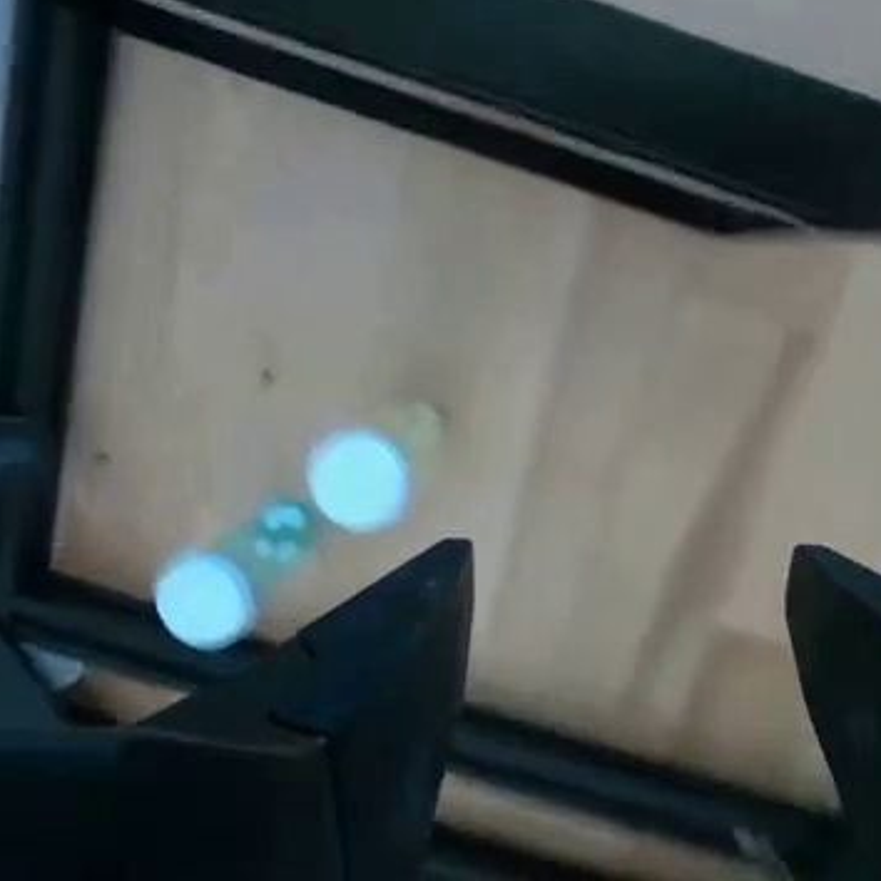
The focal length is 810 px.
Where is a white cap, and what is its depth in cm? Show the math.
Position in the image: (202, 591)
Edges: (169, 564), (241, 637)
Size in pixels = sqrt((241 - 169)^2 + (637 - 564)^2) = 103 px
True size: about 2.9 cm
Distance from the camera = focal length * true size / size in pixels = 810 * 2.9 / 103 = 22.8 cm
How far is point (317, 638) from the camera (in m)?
0.075
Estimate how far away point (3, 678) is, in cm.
28.9
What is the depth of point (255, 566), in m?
0.248
